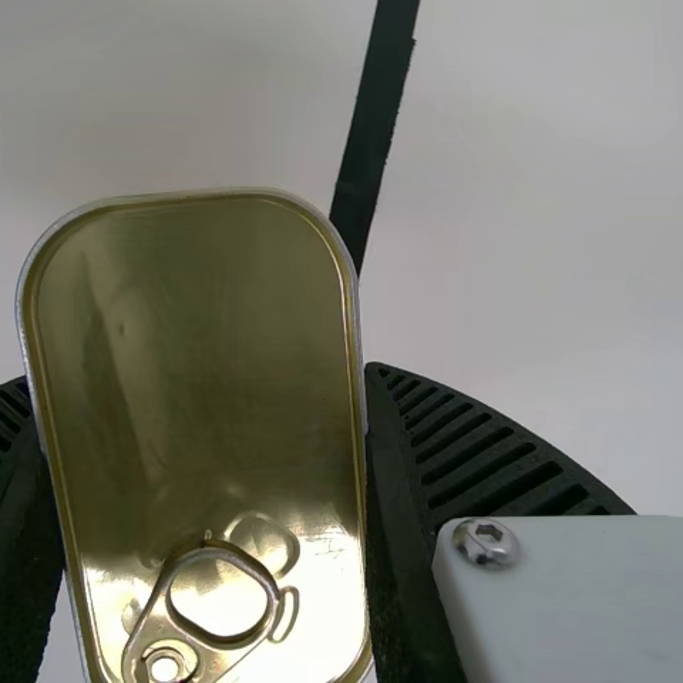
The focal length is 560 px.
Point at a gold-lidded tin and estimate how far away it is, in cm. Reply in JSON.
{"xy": [191, 333], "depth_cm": 9.1}
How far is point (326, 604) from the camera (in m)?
0.097
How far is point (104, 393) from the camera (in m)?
0.091
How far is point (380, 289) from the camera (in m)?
0.239
